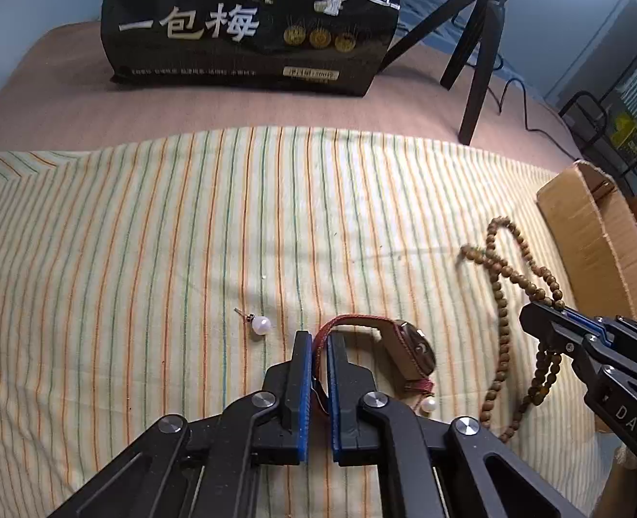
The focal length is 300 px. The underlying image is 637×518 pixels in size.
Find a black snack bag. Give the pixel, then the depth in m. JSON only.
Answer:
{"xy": [248, 23], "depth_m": 0.164}

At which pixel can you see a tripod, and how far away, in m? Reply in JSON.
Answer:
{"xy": [487, 61], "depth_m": 0.196}

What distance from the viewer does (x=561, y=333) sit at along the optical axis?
0.369 feet

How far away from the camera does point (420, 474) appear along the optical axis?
0.162 feet

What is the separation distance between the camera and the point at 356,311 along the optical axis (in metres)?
0.147

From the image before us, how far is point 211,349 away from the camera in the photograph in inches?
4.84

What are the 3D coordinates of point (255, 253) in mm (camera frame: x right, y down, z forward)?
(-32, -3, 148)

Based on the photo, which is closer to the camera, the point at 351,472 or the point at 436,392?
the point at 351,472

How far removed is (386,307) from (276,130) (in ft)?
0.439

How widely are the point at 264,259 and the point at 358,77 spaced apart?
0.181 m

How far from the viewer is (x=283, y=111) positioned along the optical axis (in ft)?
0.668

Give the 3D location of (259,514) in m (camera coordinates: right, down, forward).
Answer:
(-0.026, 0.114, 0.094)

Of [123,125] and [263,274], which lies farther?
[123,125]

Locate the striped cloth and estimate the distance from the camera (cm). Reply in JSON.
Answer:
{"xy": [123, 251], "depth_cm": 13.0}

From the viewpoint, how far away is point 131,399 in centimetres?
10.3

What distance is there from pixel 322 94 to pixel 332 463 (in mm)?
261

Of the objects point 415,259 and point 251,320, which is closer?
point 251,320

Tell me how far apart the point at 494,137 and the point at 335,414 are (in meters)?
0.338

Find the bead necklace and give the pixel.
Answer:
(504,270)

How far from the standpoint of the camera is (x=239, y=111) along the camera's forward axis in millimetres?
194

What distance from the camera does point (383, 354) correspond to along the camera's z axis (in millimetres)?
141

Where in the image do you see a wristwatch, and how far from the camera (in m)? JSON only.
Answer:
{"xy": [405, 347], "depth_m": 0.127}
